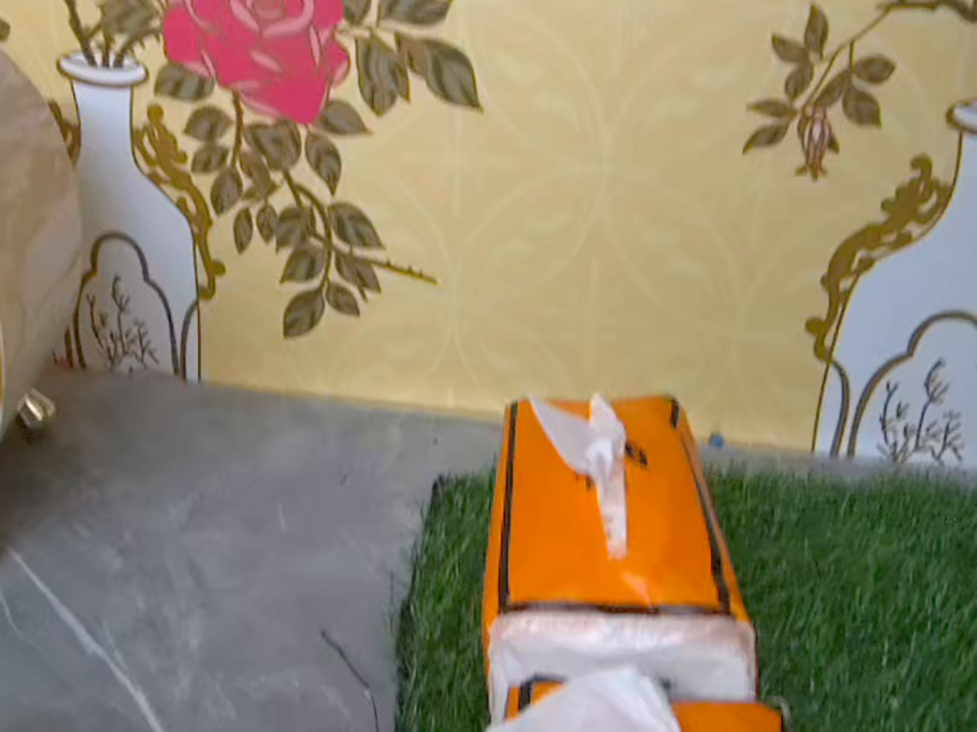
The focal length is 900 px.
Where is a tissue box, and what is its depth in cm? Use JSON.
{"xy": [577, 610], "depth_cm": 31.7}
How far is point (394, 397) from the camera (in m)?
0.63
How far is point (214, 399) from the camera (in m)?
0.60
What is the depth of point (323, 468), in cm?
53.0
